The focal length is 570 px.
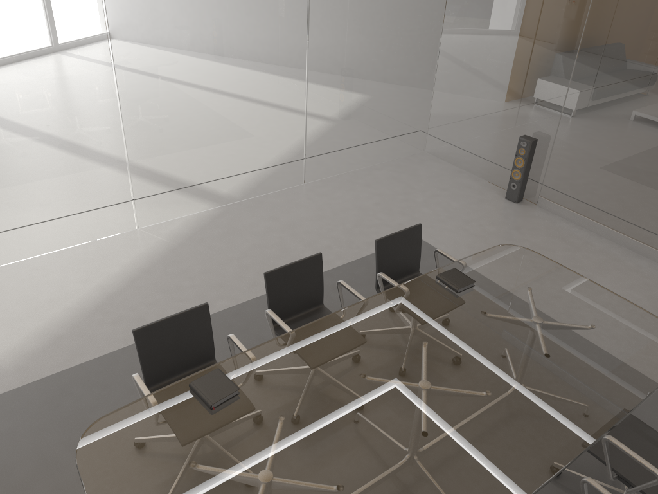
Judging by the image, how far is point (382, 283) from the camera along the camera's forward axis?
3751 millimetres

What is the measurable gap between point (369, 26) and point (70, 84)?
2.99 m

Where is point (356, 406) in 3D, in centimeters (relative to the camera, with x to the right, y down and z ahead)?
(13, 73, 263)

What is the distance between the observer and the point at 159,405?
101 inches

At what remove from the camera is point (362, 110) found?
6.32 m

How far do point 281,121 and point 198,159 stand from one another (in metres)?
0.95

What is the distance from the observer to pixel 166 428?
2.47 m

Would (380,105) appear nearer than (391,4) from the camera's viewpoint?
No

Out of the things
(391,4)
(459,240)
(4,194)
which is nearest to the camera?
(4,194)

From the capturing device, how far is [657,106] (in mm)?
4845

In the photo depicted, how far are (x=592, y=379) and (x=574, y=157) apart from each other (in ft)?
10.9

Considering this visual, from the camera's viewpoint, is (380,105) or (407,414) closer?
(407,414)

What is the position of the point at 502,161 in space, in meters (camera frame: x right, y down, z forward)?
(1.92, -0.94, 6.32)

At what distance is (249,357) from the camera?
2.87 metres

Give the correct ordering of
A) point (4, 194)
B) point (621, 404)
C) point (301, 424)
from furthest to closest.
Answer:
1. point (4, 194)
2. point (621, 404)
3. point (301, 424)

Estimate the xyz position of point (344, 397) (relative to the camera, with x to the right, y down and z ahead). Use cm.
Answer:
(7, 71, 267)

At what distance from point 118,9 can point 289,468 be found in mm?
3687

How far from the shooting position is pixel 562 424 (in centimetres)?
259

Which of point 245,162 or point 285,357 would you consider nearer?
point 285,357

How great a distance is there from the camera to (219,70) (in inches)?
200

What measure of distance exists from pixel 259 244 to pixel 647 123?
357 centimetres

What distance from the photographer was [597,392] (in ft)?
9.10

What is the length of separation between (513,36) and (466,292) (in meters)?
3.51
